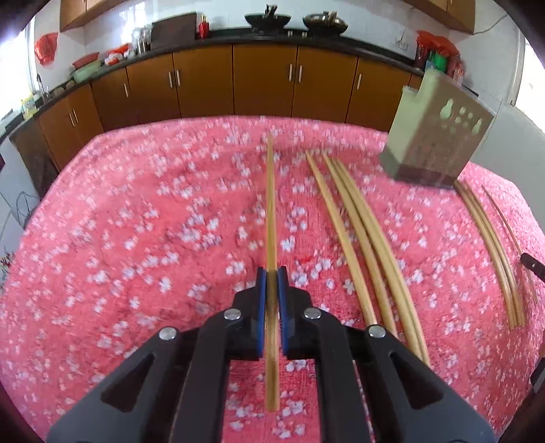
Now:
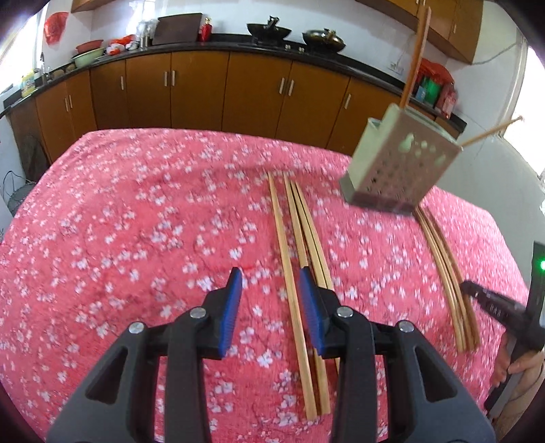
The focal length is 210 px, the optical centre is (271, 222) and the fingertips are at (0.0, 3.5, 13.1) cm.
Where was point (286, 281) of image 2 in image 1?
[351, 270]
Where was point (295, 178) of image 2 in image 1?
[335, 155]
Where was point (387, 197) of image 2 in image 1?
[431, 170]
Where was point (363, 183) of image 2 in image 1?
[408, 156]
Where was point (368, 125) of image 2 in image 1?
[403, 94]
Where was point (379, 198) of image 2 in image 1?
[423, 171]
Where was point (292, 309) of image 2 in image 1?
[362, 303]
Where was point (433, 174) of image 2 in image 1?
[472, 142]
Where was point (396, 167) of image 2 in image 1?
[439, 136]
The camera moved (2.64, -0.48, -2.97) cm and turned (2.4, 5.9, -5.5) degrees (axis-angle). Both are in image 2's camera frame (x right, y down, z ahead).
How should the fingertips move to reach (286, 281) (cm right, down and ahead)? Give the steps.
Match in image 1: (351, 270)
Lens distortion: too large to triangulate
Estimated depth ~ 17.3 cm
Right of the camera ~ 1.3 cm
Down from the camera ~ 5.0 cm
From the fingertips = (right, down, depth) - fingertips = (1.3, 5.0, 17.3) - (0.0, 3.5, 13.1) = (1.3, 1.5, 4.2) cm
Between the fingers? no
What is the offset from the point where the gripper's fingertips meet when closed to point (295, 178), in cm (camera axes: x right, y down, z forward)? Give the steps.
Match in image 1: (335, 155)
Lens distortion: too large to triangulate
Estimated depth ~ 27.6 cm
Right of the camera ~ 3.3 cm
Down from the camera ~ -6.0 cm
From the fingertips = (right, down, depth) - fingertips = (3.3, -6.0, 27.6) - (0.0, 3.5, 13.1) = (3.3, -9.5, 14.5) cm
Between the fingers? no
